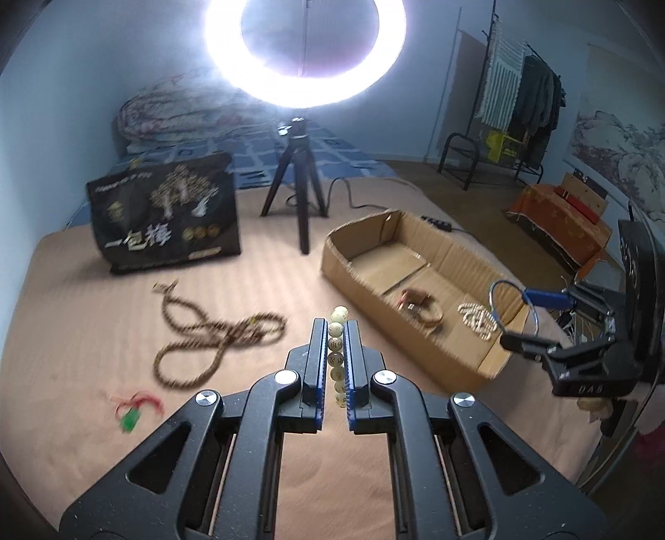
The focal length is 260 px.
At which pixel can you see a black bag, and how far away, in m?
(166, 219), 0.298 m

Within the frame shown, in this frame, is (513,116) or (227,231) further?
(513,116)

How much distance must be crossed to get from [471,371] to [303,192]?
319 mm

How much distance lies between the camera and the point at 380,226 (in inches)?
15.60

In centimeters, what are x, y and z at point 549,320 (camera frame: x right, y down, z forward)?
(39.8, 10.7, 33.7)

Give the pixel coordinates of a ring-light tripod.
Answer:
(303, 199)

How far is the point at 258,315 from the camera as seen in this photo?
0.932 feet

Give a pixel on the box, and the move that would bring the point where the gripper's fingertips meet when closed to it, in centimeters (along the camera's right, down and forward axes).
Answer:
(374, 307), offset (4.5, 1.6, 14.9)

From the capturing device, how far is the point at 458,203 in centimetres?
146.2

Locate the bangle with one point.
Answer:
[492,290]

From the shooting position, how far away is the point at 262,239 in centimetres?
40.5

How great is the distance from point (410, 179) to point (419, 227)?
4.658 ft

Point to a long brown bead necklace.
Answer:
(207, 340)

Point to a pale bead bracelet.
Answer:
(338, 357)

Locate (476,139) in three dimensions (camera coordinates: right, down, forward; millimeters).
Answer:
(1276, -1101, 1847)

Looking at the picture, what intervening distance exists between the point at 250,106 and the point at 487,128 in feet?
6.417

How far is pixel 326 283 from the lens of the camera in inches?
13.63

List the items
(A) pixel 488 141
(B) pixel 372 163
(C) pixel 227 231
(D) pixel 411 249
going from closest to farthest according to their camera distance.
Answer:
(C) pixel 227 231 < (D) pixel 411 249 < (B) pixel 372 163 < (A) pixel 488 141

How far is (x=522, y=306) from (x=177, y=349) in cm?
44.0

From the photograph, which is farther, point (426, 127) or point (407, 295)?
point (426, 127)

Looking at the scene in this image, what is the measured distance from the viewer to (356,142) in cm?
172.9

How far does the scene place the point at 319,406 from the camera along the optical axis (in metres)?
0.072

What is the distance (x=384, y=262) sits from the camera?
0.384 m
